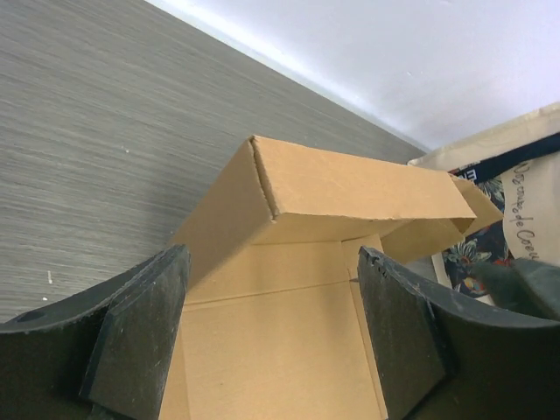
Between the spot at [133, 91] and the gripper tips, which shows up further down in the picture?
The gripper tips
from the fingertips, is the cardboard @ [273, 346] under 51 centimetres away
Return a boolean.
True
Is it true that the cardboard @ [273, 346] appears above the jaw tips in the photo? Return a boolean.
False
